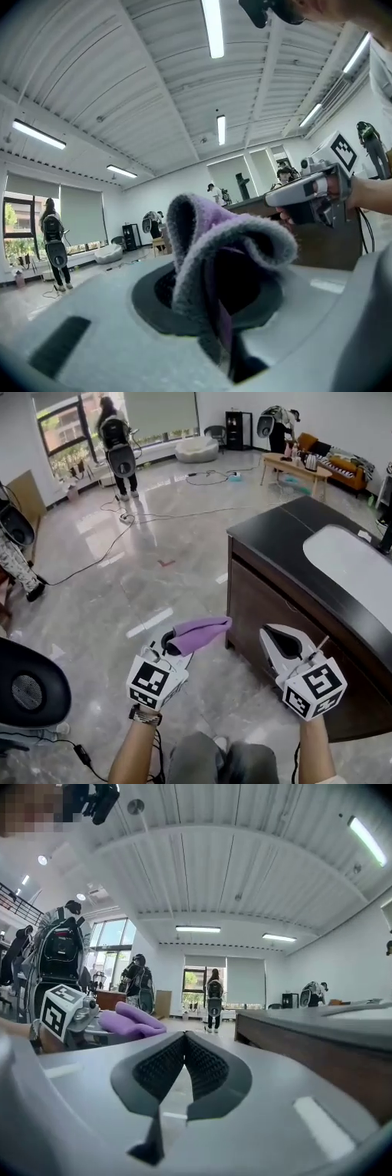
The cloth seen at (132, 1020) sits 0.6 ft from the camera.
The spot at pixel (233, 1005) sits 15.1 ft from the camera.
The spot at pixel (230, 973) sits 15.7 ft from the camera.
